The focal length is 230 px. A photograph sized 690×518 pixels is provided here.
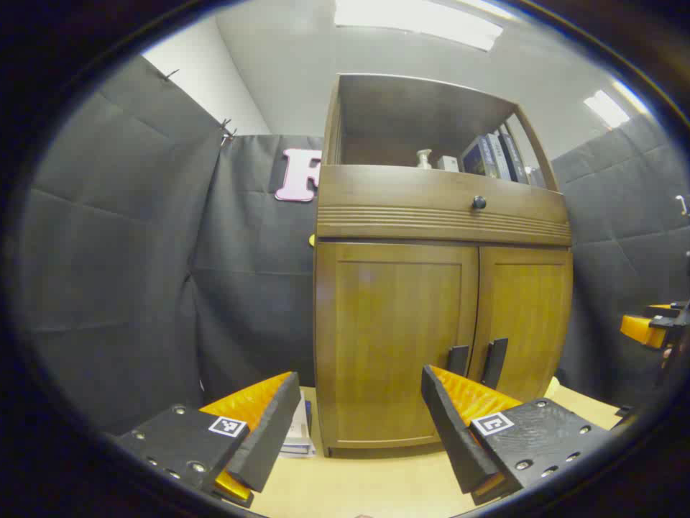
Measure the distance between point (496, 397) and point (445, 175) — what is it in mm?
352

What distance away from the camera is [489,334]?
305mm

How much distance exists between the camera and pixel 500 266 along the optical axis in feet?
1.012

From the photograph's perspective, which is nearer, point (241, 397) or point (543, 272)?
point (241, 397)

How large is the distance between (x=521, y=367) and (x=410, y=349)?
25.6 cm

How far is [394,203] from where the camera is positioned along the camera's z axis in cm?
32.2

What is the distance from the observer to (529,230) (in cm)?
30.9

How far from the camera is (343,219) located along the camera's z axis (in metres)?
0.320

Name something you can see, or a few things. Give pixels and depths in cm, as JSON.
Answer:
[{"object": "wooden shoe cabinet", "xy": [435, 216], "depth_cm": 32.1}]

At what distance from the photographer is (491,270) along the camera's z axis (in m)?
0.309

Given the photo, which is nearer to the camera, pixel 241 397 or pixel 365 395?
pixel 241 397

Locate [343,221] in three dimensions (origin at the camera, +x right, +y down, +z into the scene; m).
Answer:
(-0.003, -0.059, 0.320)

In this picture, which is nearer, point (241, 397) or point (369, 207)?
point (241, 397)

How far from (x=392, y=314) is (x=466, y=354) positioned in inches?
5.98

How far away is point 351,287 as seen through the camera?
324 mm

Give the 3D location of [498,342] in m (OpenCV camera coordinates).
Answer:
(0.253, 0.157, 0.296)

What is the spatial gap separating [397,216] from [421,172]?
9.7 centimetres

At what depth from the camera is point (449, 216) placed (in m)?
0.319
